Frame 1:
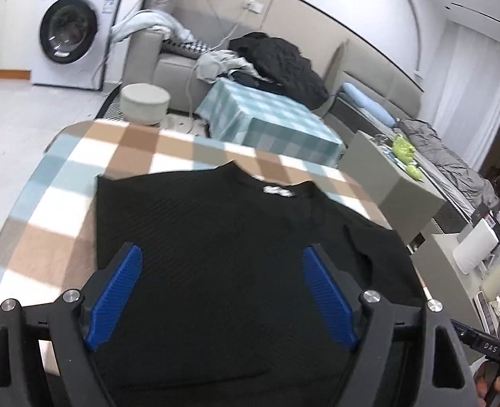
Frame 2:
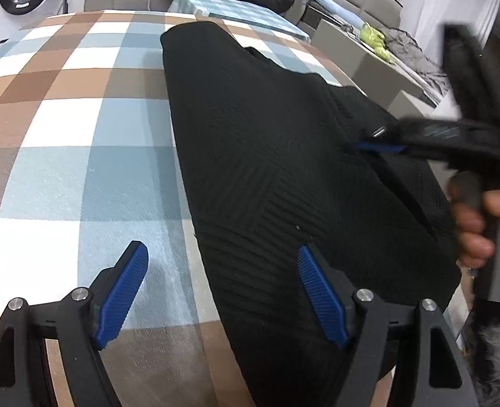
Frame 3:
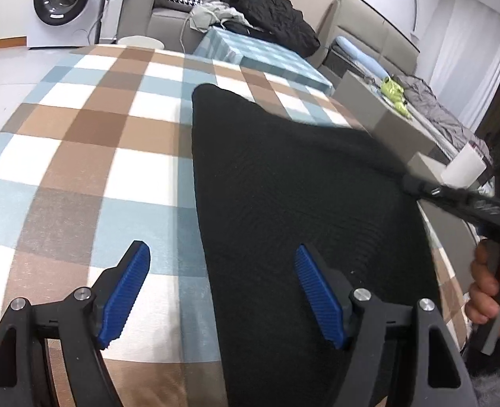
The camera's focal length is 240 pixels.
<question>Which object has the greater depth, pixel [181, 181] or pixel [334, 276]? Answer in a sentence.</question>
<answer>Pixel [181, 181] is the farther one.</answer>
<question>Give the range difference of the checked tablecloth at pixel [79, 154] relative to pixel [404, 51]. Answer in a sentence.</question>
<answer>I'd say -264.1 centimeters.</answer>
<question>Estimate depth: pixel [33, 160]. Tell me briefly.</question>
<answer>Roughly 17.5 centimeters from the viewpoint.</answer>
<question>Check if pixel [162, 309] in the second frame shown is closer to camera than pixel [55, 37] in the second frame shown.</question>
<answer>yes</answer>
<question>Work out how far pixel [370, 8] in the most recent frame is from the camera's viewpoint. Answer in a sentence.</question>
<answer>I'd say 221.9 centimeters.</answer>
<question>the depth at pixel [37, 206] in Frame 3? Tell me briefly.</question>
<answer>15.4 centimeters.</answer>
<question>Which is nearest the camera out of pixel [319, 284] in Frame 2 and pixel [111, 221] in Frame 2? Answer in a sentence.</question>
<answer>Pixel [319, 284] in Frame 2 sits closer.</answer>
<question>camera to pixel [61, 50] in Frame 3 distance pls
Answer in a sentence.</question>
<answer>I'd say 118.6 centimeters.</answer>
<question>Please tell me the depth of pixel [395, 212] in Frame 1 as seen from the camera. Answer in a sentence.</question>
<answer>That's 86.5 centimeters.</answer>
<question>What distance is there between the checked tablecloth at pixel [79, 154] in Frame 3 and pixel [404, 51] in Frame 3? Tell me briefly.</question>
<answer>Somewhere around 457.7 centimeters.</answer>
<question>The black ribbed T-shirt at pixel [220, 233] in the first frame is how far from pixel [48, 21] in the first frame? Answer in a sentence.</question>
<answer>That's roughly 210.0 centimeters.</answer>
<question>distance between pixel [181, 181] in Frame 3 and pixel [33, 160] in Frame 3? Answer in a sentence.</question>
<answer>My estimate is 17.0 centimeters.</answer>
